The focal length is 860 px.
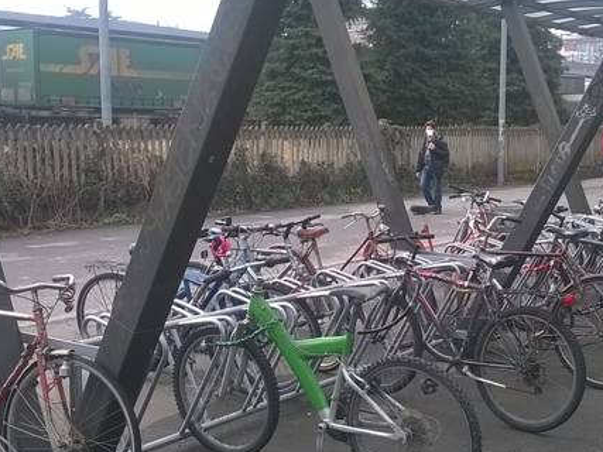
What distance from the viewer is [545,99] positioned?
26.5 ft

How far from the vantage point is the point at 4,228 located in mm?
13114

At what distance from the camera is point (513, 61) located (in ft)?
101

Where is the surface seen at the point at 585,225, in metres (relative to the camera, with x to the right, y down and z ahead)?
(2.34, -0.01, 7.07)

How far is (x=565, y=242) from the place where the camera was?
6.29 m

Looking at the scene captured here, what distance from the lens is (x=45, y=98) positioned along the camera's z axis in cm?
2824

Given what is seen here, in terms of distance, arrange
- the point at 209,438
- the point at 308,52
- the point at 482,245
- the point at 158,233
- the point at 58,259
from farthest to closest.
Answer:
the point at 308,52
the point at 58,259
the point at 482,245
the point at 209,438
the point at 158,233

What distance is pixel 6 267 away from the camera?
1013 centimetres

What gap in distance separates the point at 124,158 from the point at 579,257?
9985 mm

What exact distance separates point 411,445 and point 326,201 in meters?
14.8

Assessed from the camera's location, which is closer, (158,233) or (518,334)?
(158,233)

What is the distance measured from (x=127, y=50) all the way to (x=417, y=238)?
84.6 ft

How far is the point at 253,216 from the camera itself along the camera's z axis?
15.7 m

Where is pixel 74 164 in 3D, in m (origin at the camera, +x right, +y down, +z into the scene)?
(-3.68, -0.99, 14.16)

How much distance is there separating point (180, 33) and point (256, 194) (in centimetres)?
2176

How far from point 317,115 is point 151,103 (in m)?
8.92

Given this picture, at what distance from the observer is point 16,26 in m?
33.6

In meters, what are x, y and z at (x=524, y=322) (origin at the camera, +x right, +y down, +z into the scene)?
(1.19, 0.52, 4.58)

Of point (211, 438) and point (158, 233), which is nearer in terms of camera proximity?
point (158, 233)

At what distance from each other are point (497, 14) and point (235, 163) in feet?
27.6

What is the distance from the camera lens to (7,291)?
3625 millimetres

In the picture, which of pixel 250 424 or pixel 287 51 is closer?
pixel 250 424

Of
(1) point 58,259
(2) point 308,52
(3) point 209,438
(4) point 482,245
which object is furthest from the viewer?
(2) point 308,52
